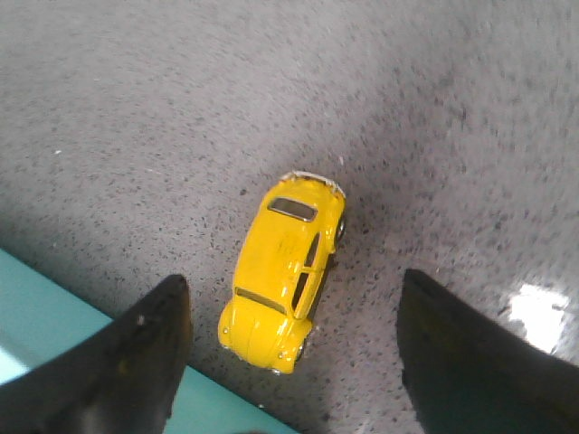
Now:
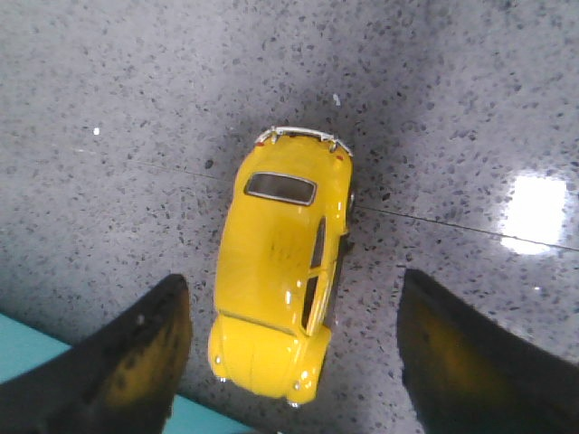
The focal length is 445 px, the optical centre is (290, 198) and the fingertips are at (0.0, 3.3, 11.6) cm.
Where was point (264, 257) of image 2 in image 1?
[274, 251]
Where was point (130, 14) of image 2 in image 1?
[208, 83]
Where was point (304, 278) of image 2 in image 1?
[298, 271]
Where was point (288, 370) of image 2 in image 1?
[276, 342]
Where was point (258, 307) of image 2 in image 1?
[263, 287]
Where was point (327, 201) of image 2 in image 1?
[322, 223]
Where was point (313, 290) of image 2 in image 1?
[303, 284]
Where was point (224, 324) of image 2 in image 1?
[236, 301]
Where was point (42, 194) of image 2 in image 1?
[113, 198]
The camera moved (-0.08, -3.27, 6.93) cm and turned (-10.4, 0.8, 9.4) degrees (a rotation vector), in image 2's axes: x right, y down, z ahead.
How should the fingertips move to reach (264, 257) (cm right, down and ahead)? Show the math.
Match in image 1: (274, 251)
Lens distortion: small
Without the rotation = (274, 251) rotated by (10.4, -0.8, -9.4) degrees = (270, 173)
Parallax in y = 173 − 257 = -84 px
Pixels from centre = 173 − 198 = -25 px
Depth = (focal length × move down − pixels from centre × move ahead) ÷ parallax = (445 × (-3.27) − (-25) × 6.93) ÷ (-84) = (-1455.15 − (-173.25)) ÷ (-84) = -1281.9 ÷ (-84) = 15.3 cm
Right of the camera = (x − centre x) × depth ÷ focal length = (264 − 290) × 15.3 ÷ 445 = -0.9 cm
Down from the camera = (y − centre y) × depth ÷ focal length = (257 − 198) × 15.3 ÷ 445 = 2.0 cm
From the fingertips = (right, down, depth) − fingertips = (-0.9, 2.0, 15.3) − (0.0, 3.3, 11.6) = (-0.9, -1.3, 3.7) cm
If I closed now, would that point be between the fingertips? no
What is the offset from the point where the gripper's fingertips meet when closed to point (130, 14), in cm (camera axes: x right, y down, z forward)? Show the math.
Match in image 1: (208, 83)
Lens distortion: small
Without the rotation = (208, 83) rotated by (10.4, -0.8, -9.4) degrees = (170, 8)
Parallax in x = 170 − 130 = 40 px
Pixels from centre = 170 − 290 = -120 px
Depth = (focal length × move right − pixels from centre × move ahead) ÷ parallax = (445 × (-0.08) − (-120) × 6.93) ÷ 40 = (-35.6 − (-831.6)) ÷ 40 = 796 ÷ 40 = 19.9 cm
Right of the camera = (x − centre x) × depth ÷ focal length = (130 − 290) × 19.9 ÷ 445 = -7.2 cm
Down from the camera = (y − centre y) × depth ÷ focal length = (14 − 198) × 19.9 ÷ 445 = -8.2 cm
From the fingertips = (right, down, depth) − fingertips = (-7.2, -8.2, 19.9) − (0.0, 3.3, 11.6) = (-7.2, -11.5, 8.3) cm
If I closed now, would that point be between the fingertips? no
